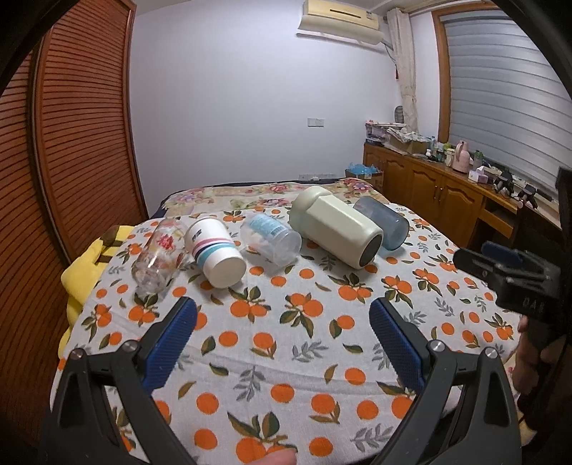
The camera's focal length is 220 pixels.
From the viewpoint of this photo, the spot at (254, 390) is 0.159 metres away.
The estimated depth of the spot at (374, 98) from the camera is 1.945 metres.
Relative to the camera, the spot at (273, 384) sits at a depth of 0.166 metres.
The camera sees the spot at (315, 318) at a depth of 0.236 metres.
From the viewpoint of this photo, the spot at (420, 189) is 1.477 metres away.
In this image, the depth of the spot at (363, 416) is roughly 0.133 metres.
